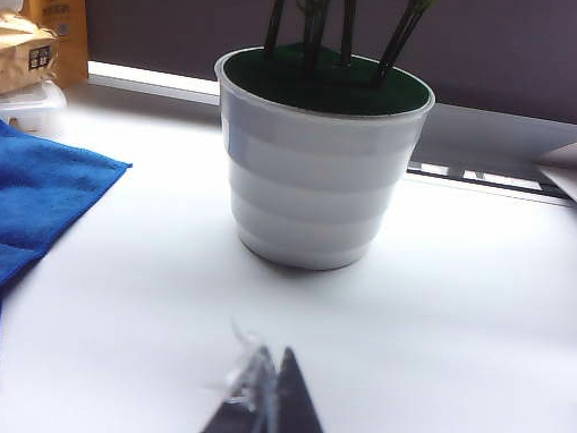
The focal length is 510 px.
- required lateral move for the blue cloth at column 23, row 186: Left
- end effector approach offset of the blue cloth: 0.29 metres
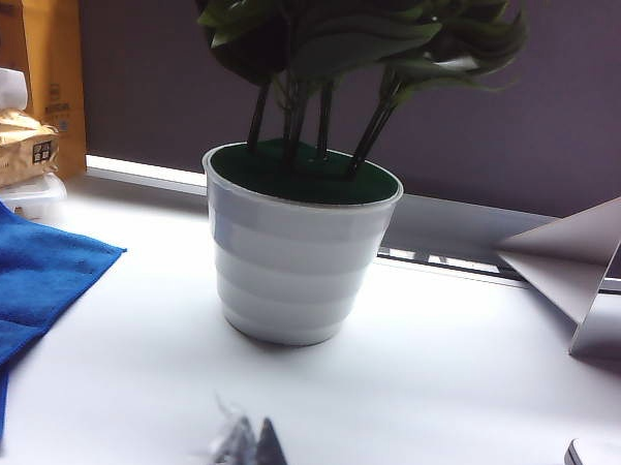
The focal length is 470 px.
- required lateral move for the blue cloth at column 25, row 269: Left
- end effector approach offset of the blue cloth: 0.29 metres
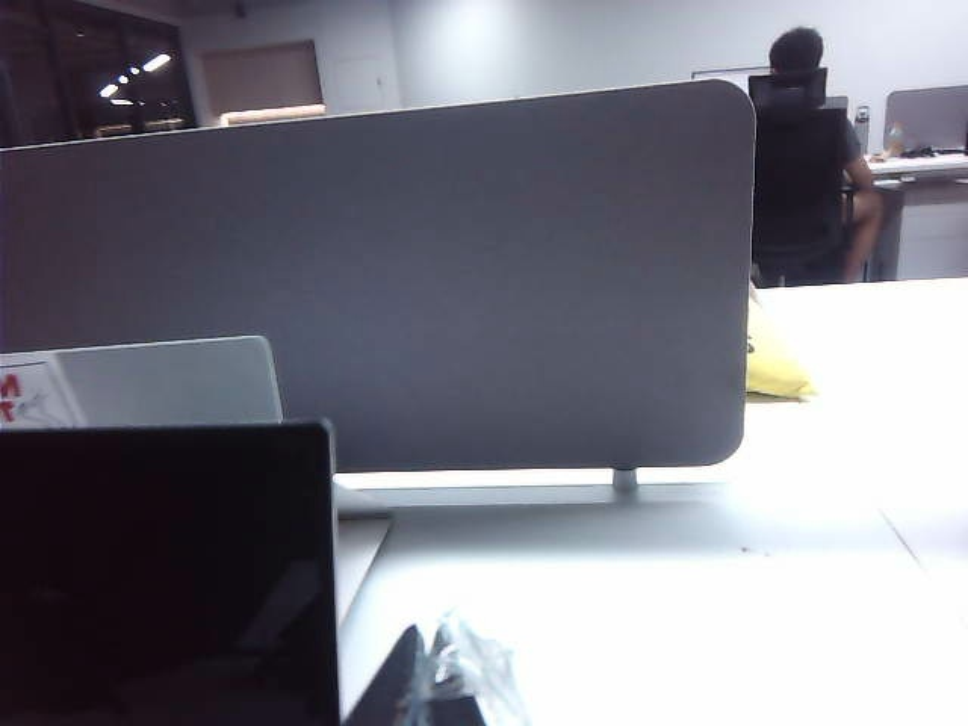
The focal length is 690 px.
- required lateral move for the laptop at column 170, row 598: Left
- end effector approach offset of the laptop at column 170, row 598: 0.12 metres
